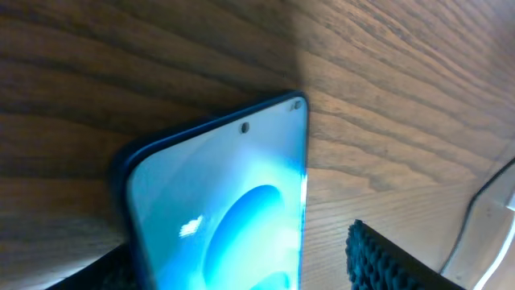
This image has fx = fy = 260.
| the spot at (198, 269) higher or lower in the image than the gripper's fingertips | lower |
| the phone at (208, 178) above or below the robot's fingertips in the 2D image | above |
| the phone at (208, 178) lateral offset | left 14 millimetres |
